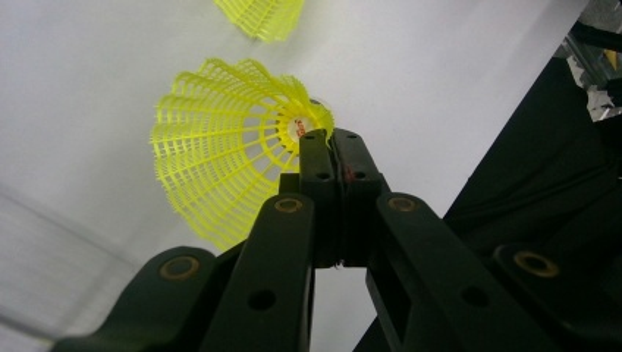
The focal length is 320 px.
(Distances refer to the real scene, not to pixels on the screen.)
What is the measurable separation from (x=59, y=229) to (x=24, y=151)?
0.039 m

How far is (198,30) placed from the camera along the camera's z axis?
0.532 ft

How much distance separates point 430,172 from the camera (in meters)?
0.217

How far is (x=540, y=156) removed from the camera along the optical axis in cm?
31.1

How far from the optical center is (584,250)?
29.9 cm

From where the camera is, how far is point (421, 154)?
0.214m

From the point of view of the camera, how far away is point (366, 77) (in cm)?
19.5

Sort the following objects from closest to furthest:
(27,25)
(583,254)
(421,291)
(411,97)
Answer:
1. (421,291)
2. (27,25)
3. (411,97)
4. (583,254)

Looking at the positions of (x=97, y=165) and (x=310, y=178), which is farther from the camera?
(x=97, y=165)

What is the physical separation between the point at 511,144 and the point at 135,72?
0.319m

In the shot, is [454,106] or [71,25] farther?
[454,106]

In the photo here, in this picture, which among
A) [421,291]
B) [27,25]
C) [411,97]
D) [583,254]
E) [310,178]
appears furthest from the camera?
[583,254]

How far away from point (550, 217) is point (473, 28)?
217 millimetres

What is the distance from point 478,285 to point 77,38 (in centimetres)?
18.4

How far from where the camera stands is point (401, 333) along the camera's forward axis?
0.235 ft

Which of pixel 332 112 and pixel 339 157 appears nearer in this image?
pixel 339 157

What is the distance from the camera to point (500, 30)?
0.736 ft

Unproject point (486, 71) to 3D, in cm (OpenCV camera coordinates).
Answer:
(12.6, -7.4, 22.4)

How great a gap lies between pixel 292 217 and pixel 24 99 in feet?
0.485

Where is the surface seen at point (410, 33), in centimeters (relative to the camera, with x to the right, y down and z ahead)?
(6.4, -9.1, 20.2)

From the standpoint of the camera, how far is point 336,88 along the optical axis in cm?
19.0

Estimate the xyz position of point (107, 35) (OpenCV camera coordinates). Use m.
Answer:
(-0.096, -0.066, 0.150)

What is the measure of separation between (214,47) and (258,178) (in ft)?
0.237
